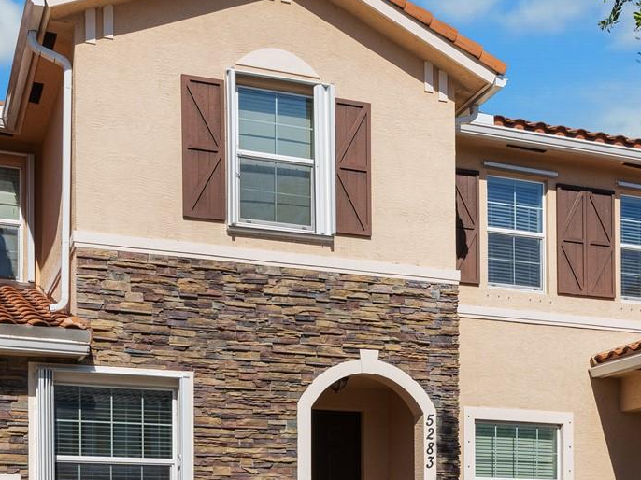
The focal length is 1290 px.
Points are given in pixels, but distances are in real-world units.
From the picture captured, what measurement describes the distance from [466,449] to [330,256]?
10.8ft

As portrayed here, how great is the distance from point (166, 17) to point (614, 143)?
6730 mm

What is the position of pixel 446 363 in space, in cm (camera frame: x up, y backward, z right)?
(-150, -1555, 152)

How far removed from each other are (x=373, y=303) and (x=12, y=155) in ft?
17.4

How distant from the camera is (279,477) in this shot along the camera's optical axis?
14358 mm

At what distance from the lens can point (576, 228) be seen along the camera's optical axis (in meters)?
17.9

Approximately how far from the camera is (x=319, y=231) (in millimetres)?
14979

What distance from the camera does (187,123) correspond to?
14496 millimetres

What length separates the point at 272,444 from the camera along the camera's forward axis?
14.4m

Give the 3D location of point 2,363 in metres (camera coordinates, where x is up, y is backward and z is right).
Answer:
(-1.26, -13.00, -3.25)

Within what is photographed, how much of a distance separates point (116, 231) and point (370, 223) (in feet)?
10.3

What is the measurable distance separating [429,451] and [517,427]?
7.03ft

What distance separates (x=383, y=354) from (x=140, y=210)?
11.0 feet

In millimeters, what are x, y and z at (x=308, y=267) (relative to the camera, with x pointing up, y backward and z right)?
(-322, -14914, -139)

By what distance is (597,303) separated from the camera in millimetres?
17919

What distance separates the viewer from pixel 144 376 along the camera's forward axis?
13.8 m

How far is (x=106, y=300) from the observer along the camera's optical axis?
45.1 feet

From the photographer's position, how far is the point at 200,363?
556 inches

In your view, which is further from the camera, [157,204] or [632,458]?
[632,458]

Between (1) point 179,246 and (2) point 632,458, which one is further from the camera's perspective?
(2) point 632,458
